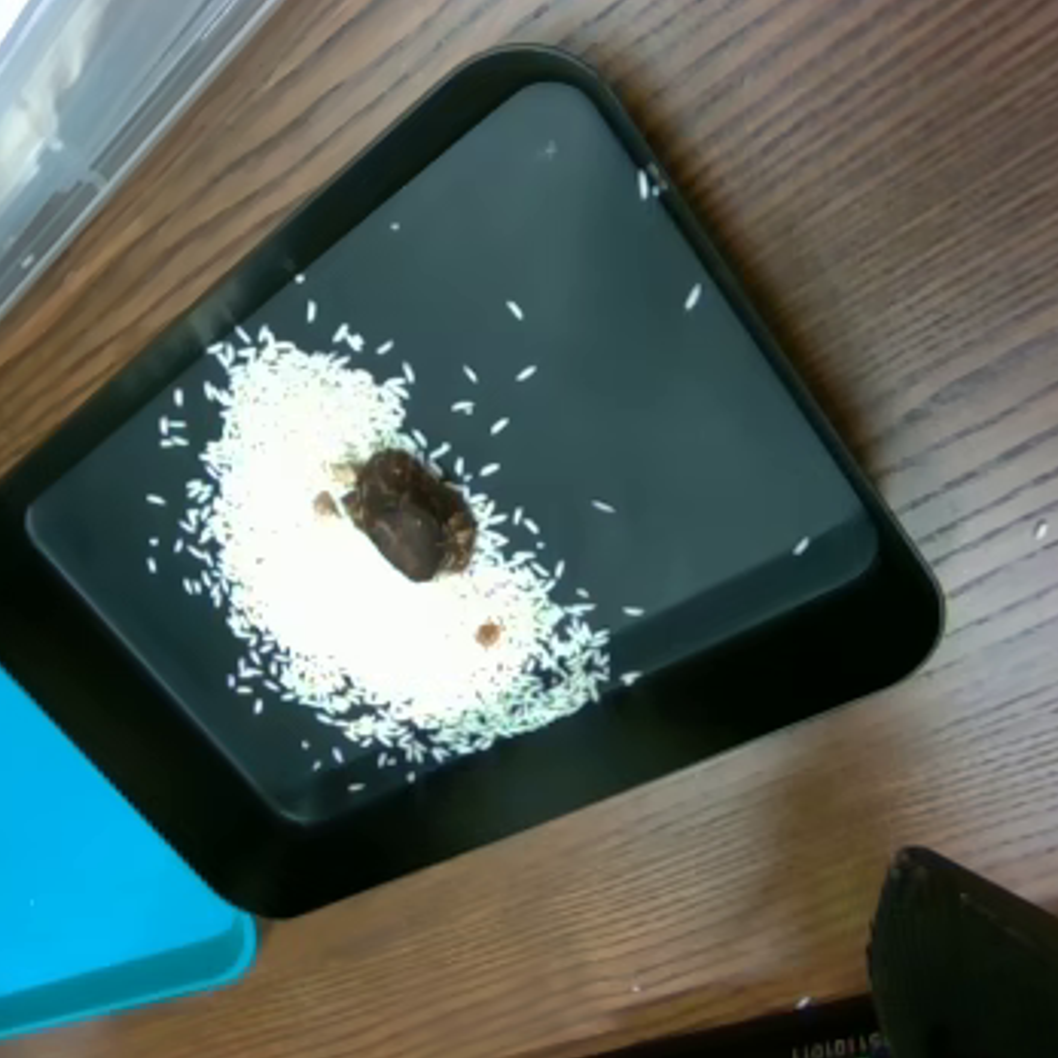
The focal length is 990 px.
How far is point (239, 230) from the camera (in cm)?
29.1
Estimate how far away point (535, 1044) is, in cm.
42.3
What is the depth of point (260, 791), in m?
0.394
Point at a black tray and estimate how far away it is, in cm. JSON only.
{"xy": [519, 208], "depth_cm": 26.3}
